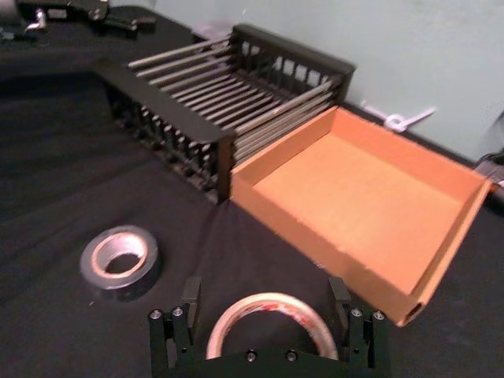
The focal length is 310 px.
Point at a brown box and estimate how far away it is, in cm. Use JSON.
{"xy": [375, 206], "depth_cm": 34.0}
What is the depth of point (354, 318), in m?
0.15
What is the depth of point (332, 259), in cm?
26.7
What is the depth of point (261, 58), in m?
0.48
